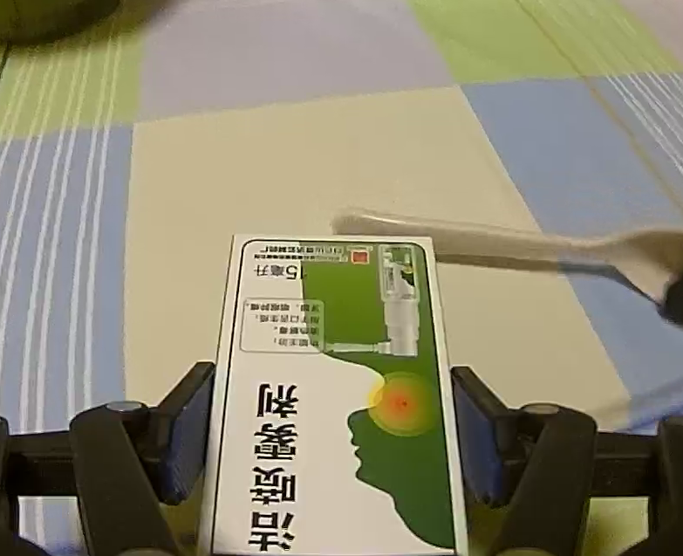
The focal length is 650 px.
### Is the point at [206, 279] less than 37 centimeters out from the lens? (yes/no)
Yes

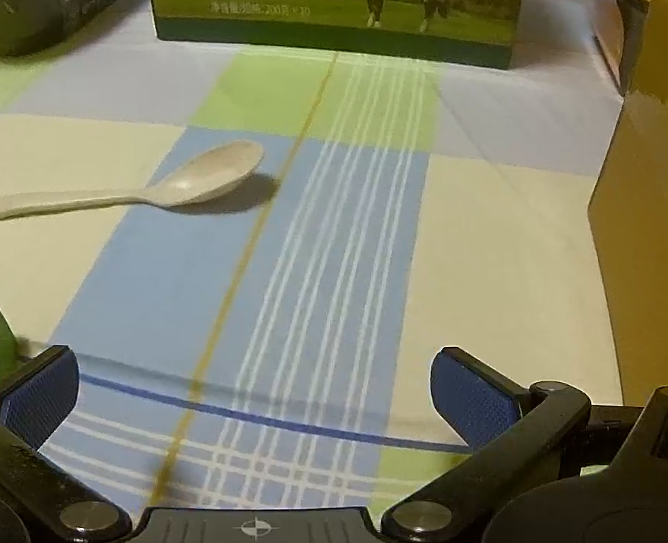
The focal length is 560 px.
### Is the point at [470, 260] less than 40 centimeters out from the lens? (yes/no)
Yes

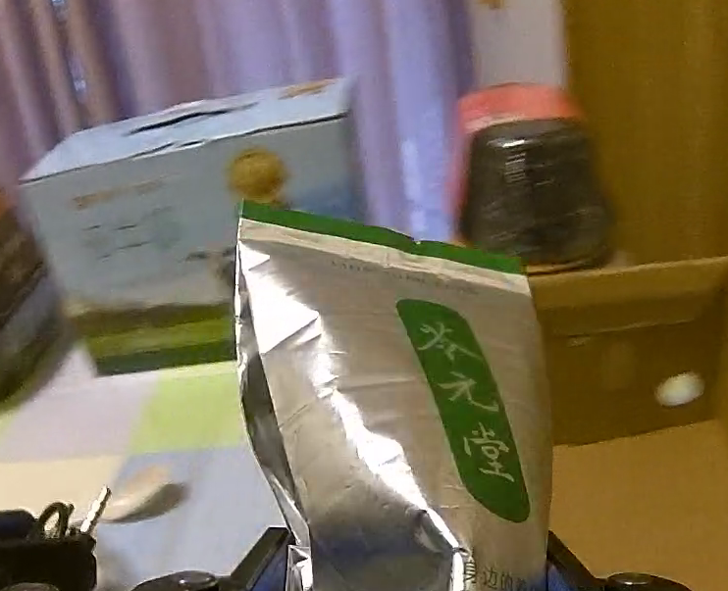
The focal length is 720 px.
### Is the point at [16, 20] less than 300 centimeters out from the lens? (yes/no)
Yes

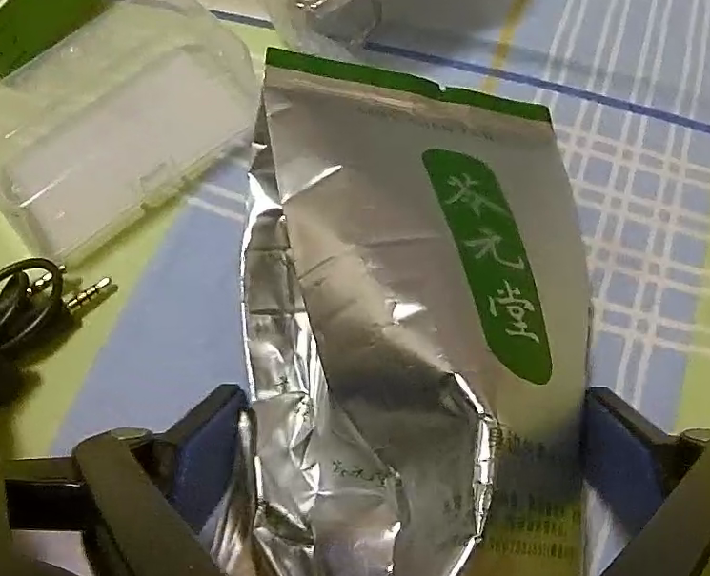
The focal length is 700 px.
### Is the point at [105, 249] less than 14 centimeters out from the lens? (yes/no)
No

